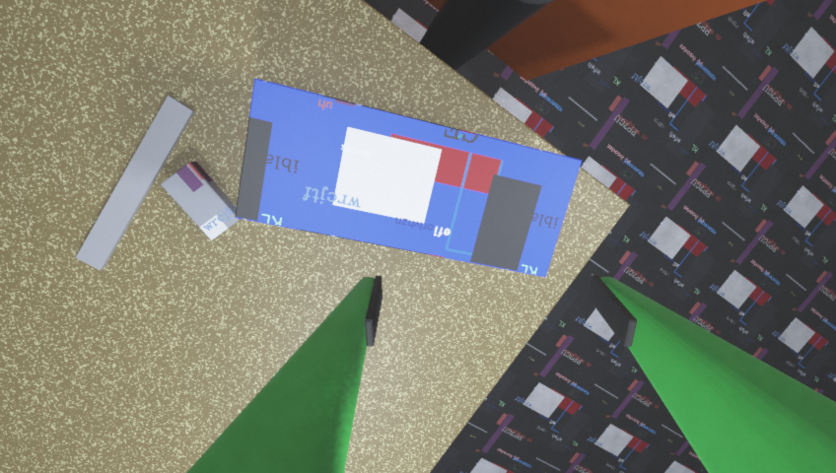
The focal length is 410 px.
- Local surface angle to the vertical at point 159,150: 90 degrees
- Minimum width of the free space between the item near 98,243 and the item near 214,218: 10 millimetres
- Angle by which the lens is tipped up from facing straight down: 16 degrees
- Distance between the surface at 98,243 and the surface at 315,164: 267 millimetres
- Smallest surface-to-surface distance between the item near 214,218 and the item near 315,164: 40 millimetres
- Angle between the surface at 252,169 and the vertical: 90 degrees
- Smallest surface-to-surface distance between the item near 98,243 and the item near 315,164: 81 millimetres
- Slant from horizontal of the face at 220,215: 0 degrees
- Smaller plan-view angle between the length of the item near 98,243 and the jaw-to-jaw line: 55 degrees
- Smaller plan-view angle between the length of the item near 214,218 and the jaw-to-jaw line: 55 degrees
